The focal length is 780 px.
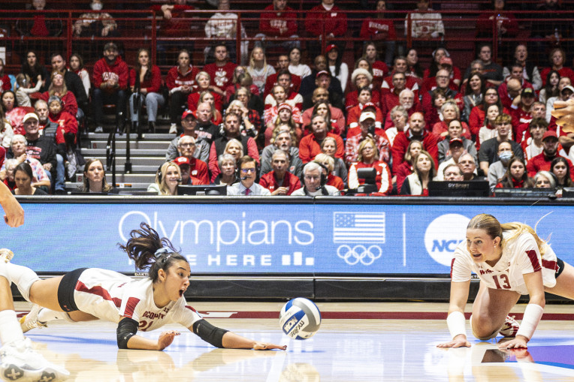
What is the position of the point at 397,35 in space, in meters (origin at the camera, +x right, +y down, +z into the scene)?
(2.33, -3.27, 16.48)

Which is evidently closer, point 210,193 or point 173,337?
point 173,337

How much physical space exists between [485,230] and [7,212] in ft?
10.1

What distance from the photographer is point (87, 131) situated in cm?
1436

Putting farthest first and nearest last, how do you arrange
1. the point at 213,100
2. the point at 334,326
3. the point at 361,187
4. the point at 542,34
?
the point at 542,34, the point at 213,100, the point at 361,187, the point at 334,326

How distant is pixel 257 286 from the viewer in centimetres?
886

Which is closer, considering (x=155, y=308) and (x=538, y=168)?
(x=155, y=308)

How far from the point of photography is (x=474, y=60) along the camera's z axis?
15.1m

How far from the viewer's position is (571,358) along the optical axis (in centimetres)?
501

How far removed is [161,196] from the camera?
9.06 metres

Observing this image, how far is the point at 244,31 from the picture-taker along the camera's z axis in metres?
16.2

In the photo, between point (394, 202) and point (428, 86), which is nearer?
point (394, 202)

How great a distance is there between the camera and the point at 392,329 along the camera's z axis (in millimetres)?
6588

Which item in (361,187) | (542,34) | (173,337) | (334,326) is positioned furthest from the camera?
(542,34)

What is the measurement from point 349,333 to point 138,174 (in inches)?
296

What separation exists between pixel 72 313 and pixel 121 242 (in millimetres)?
3322

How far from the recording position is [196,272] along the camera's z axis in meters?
8.94

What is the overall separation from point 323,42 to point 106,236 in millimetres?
7590

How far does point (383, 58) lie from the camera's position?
1556cm

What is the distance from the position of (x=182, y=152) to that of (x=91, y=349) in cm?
583

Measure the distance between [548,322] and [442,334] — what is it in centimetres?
138

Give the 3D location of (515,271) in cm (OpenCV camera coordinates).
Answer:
(163, 58, 558)

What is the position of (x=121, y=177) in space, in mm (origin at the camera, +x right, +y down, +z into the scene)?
(-2766, -225, 13145)
